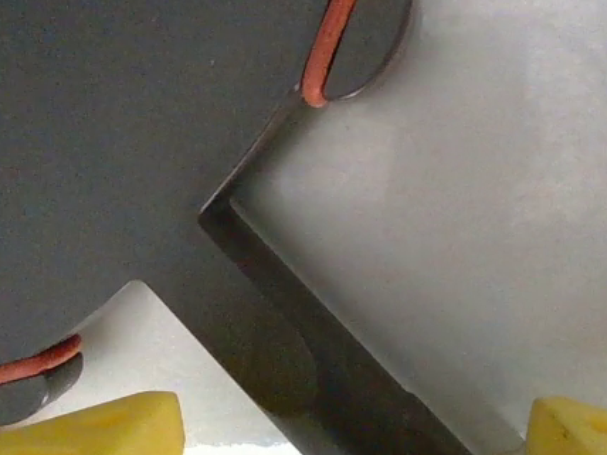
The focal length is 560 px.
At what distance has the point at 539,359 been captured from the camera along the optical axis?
104 millimetres

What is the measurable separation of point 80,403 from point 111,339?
1.9 centimetres

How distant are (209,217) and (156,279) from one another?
14 millimetres

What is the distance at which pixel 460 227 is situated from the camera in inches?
4.04

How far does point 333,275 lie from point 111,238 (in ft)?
0.136

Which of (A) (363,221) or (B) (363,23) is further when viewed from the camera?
(A) (363,221)

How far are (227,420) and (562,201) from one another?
82 mm

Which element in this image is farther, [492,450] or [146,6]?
[492,450]

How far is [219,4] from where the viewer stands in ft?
0.287

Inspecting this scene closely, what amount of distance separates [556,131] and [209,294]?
67 millimetres

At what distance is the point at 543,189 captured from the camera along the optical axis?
98mm

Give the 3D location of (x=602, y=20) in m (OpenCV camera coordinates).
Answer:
(0.050, -0.035, 0.090)

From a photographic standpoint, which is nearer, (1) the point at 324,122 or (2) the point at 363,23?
(2) the point at 363,23

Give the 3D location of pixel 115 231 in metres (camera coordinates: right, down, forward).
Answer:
(-0.032, 0.001, 0.099)

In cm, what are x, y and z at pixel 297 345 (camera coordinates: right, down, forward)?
(-0.1, 2.0, 9.5)

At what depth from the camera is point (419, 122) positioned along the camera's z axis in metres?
0.100

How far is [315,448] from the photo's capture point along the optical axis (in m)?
0.095

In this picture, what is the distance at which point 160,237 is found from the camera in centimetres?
9.7

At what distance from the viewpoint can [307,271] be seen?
111 mm

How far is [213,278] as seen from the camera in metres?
0.096

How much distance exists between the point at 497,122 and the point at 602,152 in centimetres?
1.9
